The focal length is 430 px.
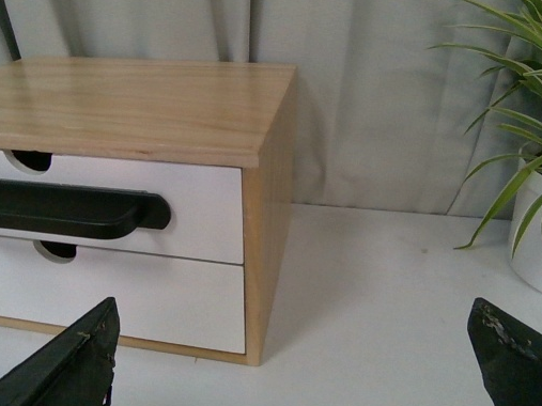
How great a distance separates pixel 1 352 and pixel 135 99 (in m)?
0.271

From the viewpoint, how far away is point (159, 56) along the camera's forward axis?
532 millimetres

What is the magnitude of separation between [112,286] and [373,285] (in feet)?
0.938

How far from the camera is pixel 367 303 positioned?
0.463m

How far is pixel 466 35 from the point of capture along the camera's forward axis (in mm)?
490

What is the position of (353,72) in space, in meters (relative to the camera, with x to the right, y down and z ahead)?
(0.099, -0.158, 0.521)

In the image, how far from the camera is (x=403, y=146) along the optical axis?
56.7 centimetres

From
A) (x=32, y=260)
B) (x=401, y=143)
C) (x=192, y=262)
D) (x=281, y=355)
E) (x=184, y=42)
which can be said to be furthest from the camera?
(x=401, y=143)

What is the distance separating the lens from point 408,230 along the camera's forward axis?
0.585 metres

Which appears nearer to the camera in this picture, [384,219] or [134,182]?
[134,182]

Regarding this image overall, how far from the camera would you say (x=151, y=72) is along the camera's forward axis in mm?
474

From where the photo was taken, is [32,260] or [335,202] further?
[335,202]

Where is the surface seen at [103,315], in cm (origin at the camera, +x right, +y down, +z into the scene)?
(-3.6, 2.4, 8.8)

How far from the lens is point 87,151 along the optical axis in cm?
29.1

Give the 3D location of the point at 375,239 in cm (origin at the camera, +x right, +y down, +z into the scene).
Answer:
(13.7, 4.9, 56.4)

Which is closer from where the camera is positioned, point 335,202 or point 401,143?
point 401,143

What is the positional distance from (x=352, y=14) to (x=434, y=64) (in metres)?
0.115

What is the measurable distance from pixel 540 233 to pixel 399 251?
0.500ft

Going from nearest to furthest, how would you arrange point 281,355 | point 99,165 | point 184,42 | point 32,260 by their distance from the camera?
point 99,165, point 32,260, point 281,355, point 184,42

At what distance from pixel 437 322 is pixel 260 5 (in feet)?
1.301

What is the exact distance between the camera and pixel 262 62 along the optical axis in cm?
51.9

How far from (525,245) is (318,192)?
26.4 cm

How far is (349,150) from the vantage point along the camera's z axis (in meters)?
0.578
